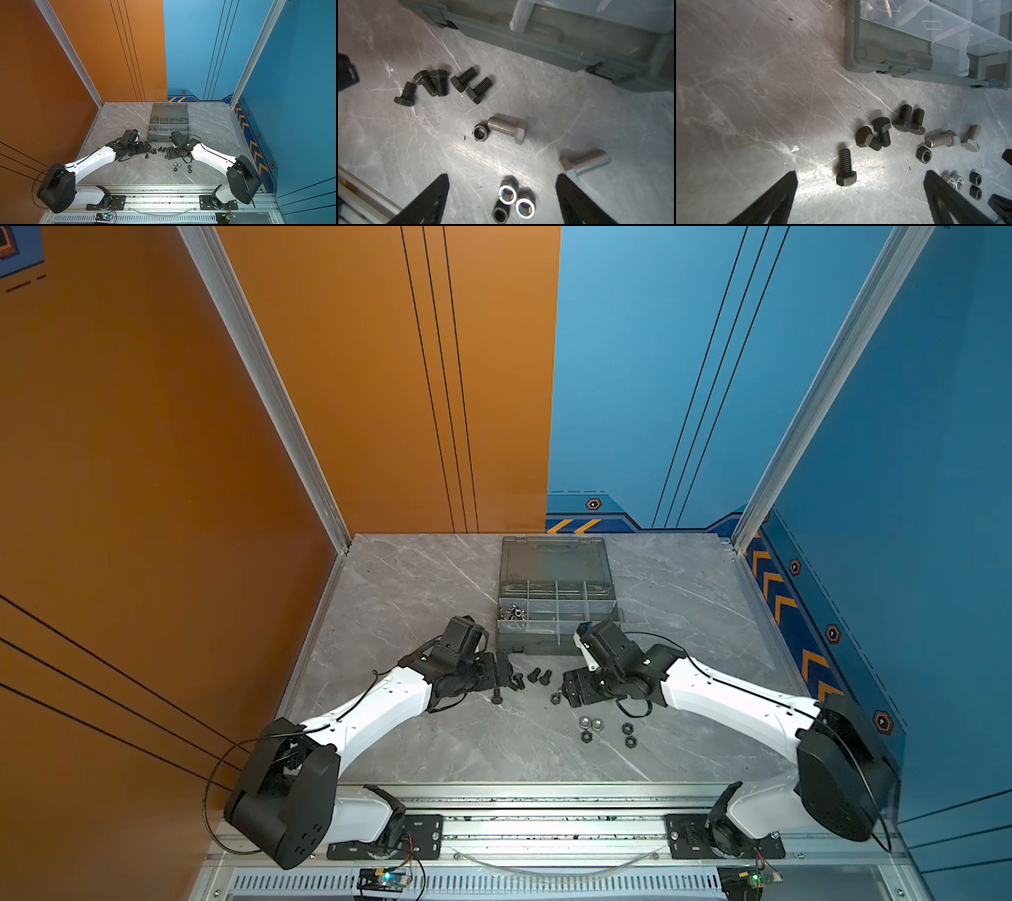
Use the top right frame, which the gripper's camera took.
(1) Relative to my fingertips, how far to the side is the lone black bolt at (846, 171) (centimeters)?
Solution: left by 1.5 centimeters
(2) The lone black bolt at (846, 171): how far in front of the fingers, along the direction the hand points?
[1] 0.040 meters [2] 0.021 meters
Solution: 1
